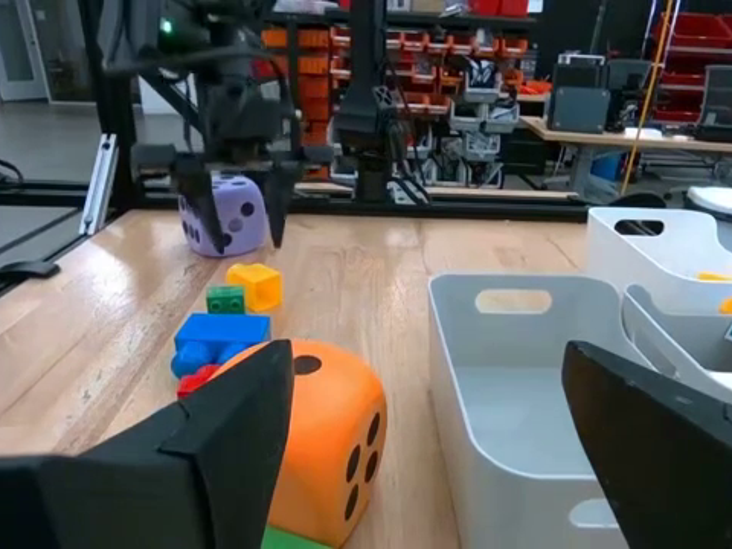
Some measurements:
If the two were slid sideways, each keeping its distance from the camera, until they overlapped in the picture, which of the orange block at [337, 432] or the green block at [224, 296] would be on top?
The orange block
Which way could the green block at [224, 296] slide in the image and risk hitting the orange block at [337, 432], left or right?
Right
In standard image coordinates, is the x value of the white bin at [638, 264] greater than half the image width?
Yes
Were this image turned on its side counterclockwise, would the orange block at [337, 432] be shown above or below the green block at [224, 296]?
Above
